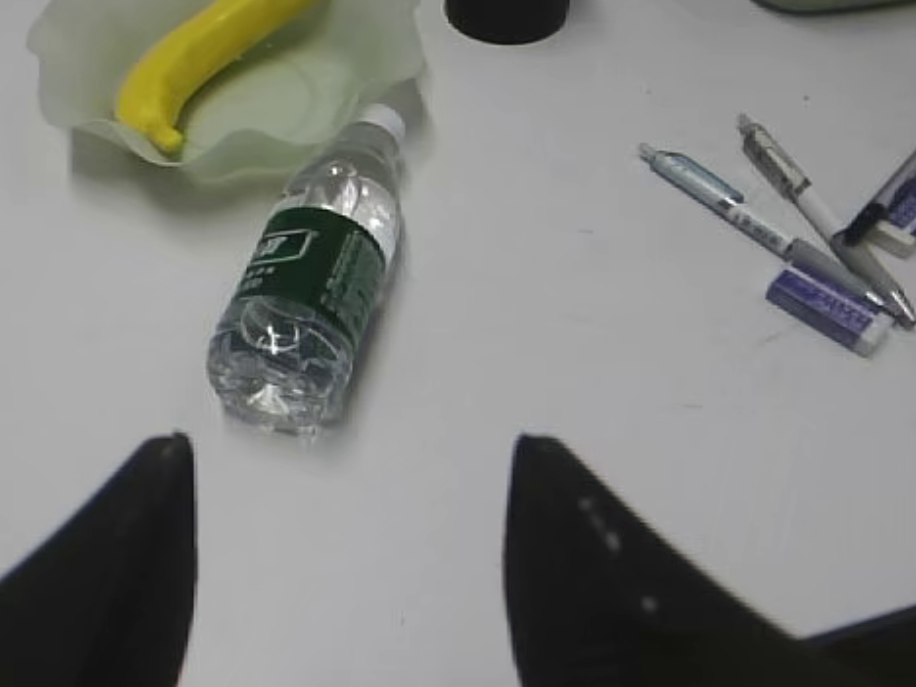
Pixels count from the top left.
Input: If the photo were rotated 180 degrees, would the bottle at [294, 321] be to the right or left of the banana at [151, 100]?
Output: Left.
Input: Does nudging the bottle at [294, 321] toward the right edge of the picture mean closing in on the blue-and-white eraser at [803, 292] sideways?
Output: Yes.
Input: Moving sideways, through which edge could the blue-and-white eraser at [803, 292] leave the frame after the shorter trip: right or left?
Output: Right.
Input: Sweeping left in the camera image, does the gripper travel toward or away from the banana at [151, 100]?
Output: Toward.
